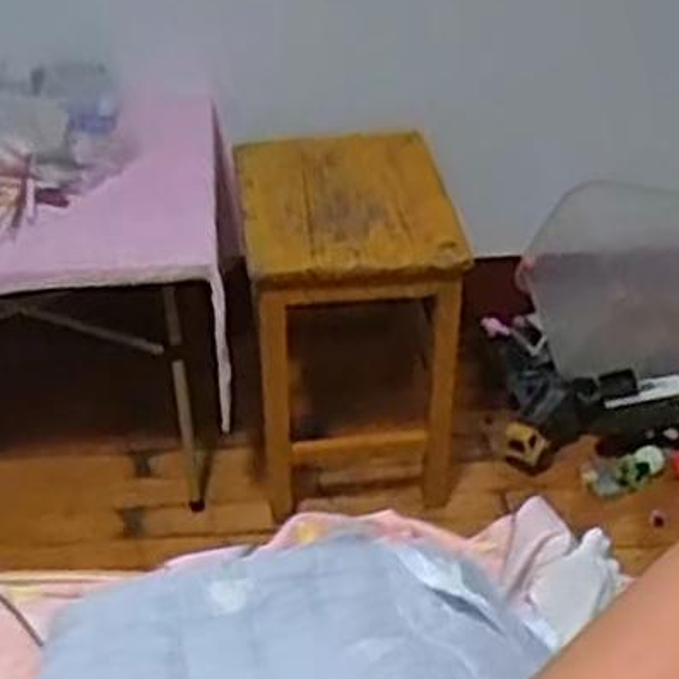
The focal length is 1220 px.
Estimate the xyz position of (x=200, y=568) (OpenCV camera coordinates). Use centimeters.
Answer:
(-12.4, 20.4, 107.7)

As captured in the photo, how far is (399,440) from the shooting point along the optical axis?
6.378 feet

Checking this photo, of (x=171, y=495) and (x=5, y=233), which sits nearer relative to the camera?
(x=5, y=233)

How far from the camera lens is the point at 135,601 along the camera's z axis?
40.27 inches

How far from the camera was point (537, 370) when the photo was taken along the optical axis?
2.087 metres

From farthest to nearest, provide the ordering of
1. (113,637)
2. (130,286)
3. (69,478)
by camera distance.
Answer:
(69,478) > (130,286) > (113,637)

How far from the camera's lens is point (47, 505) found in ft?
6.188

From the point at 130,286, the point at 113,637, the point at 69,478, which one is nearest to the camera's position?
the point at 113,637

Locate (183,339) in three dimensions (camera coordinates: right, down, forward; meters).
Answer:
(-0.220, 0.002, 1.750)

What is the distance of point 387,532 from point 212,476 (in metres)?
0.837

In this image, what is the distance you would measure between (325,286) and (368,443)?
35.4 centimetres

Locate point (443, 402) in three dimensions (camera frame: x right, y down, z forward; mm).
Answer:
(165, 101, 1926)

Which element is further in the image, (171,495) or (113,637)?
(171,495)

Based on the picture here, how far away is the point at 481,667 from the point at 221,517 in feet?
3.762

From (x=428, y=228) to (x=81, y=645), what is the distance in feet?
3.224

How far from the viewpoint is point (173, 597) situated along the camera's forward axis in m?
1.017

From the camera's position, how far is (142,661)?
3.104ft

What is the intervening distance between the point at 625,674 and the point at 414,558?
0.707 metres

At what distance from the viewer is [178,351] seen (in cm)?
176.9

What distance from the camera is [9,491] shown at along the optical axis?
73.23 inches

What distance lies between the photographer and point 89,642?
3.186 feet

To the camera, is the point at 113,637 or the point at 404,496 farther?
the point at 404,496

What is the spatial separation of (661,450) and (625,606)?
5.404 feet
